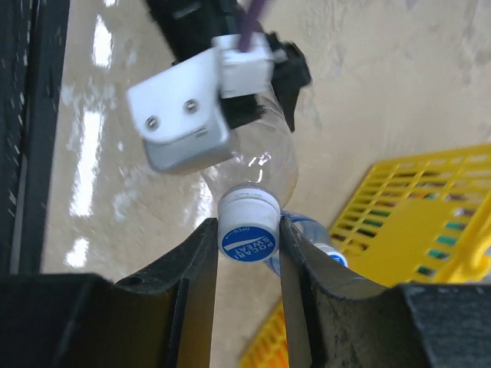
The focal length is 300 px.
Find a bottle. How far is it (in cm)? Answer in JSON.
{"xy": [255, 183], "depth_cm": 15.2}
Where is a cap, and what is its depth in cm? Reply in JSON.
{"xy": [249, 212], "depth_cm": 13.4}
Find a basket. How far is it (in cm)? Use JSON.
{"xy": [413, 222], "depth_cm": 31.8}
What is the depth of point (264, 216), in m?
0.134
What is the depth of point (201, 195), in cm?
40.3
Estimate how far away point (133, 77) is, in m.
0.364
